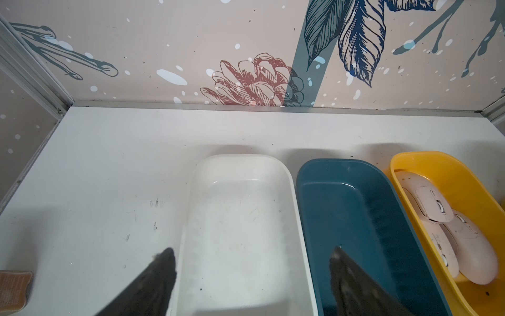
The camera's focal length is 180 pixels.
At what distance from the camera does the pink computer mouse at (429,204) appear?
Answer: roughly 11.8 in
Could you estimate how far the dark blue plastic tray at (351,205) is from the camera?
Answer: roughly 13.2 in
